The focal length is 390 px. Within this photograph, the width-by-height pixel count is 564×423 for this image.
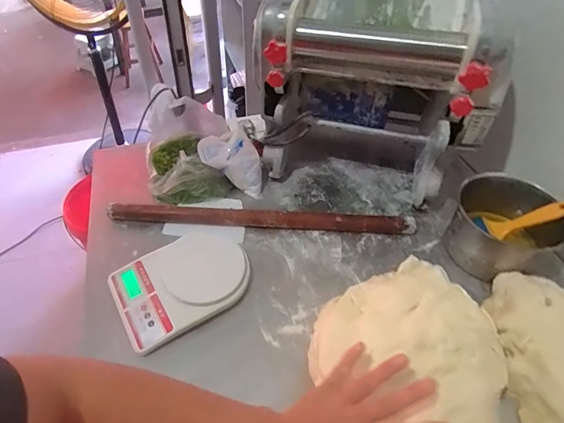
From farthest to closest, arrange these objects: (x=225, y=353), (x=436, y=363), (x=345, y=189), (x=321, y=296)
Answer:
(x=345, y=189), (x=321, y=296), (x=225, y=353), (x=436, y=363)

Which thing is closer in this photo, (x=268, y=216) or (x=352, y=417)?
(x=352, y=417)

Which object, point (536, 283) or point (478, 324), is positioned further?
point (536, 283)

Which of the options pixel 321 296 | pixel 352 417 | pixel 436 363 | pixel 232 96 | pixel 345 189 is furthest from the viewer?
pixel 232 96

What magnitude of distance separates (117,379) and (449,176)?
0.662 m

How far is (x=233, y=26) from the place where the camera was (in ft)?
5.507

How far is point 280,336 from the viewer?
0.607 meters

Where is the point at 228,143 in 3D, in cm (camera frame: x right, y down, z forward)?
(-10.5, -12.9, 71.4)

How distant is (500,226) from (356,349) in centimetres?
39.1

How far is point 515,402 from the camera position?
565mm

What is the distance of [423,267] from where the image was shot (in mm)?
573

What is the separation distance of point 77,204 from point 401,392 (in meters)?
1.241

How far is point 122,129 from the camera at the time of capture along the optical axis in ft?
7.036

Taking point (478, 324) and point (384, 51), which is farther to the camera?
point (384, 51)

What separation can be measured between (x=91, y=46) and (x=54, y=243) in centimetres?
89.6

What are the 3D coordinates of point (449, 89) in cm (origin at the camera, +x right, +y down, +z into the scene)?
(24.2, -18.2, 59.4)

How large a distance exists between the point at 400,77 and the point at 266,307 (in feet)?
1.380

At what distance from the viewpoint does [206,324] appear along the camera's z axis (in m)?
0.613

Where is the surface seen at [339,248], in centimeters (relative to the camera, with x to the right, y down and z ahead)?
(9.6, 6.3, 71.8)

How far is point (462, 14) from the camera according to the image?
61.5 cm

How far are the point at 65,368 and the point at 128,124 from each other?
81.65 inches

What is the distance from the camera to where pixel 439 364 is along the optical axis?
1.589 feet

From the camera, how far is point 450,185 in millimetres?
785
